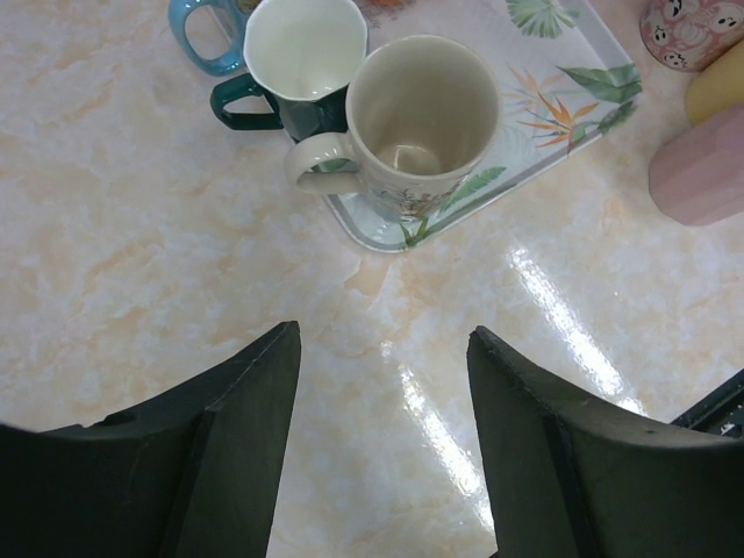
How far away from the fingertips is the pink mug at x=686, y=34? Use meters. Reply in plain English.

approx 0.438 metres

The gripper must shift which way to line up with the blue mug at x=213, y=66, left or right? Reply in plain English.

Left, judging by the image.

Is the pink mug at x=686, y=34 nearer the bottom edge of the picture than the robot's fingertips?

No.

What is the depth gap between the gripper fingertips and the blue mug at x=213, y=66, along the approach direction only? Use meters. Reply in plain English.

Approximately 0.295 metres.

